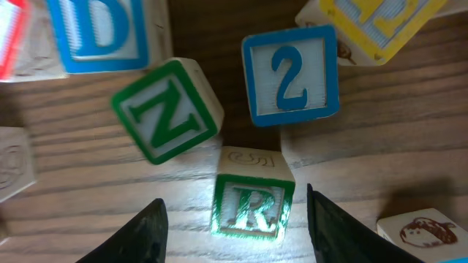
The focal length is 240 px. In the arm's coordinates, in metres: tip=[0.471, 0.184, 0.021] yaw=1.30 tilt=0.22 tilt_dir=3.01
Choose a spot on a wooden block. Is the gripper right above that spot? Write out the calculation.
Wooden block: at (256, 183)
Going straight down, the gripper lands at: (231, 217)
Gap right in the picture ~ 0.009 m
Gap up in the picture ~ 0.017 m
Picture right, in the arm's axes = (cos(yaw), sin(yaw)) = (cos(1.30), sin(1.30)) = (0.267, 0.964)
Picture up, in the arm's axes = (-sin(yaw), cos(yaw)) = (-0.964, 0.267)
Move = gap right * picture right + gap up * picture up = 0.009 * (0.267, 0.964) + 0.017 * (-0.964, 0.267) = (-0.014, 0.013) m
New position = tip + move = (0.471, 0.184) + (-0.014, 0.013) = (0.457, 0.197) m
Length of the move = sqrt((-0.014)**2 + 0.013**2) = 0.019 m
Lined up (within 0.02 m)? 0.019 < 0.02, so yes
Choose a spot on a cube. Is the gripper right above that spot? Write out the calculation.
Cube: at (376, 24)
Going straight down, the gripper lands at: (231, 217)
Gap right in the picture ~ 0.044 m
Gap up in the picture ~ 0.072 m
Picture right, in the arm's axes = (cos(yaw), sin(yaw)) = (cos(1.30), sin(1.30)) = (0.267, 0.964)
Picture up, in the arm's axes = (-sin(yaw), cos(yaw)) = (-0.964, 0.267)
Move = gap right * picture right + gap up * picture up = 0.044 * (0.267, 0.964) + 0.072 * (-0.964, 0.267) = (-0.058, 0.062) m
New position = tip + move = (0.471, 0.184) + (-0.058, 0.062) = (0.413, 0.246) m
Length of the move = sqrt((-0.058)**2 + 0.062**2) = 0.085 m
Lined up (within 0.02 m)? 0.085 >= 0.02, so no
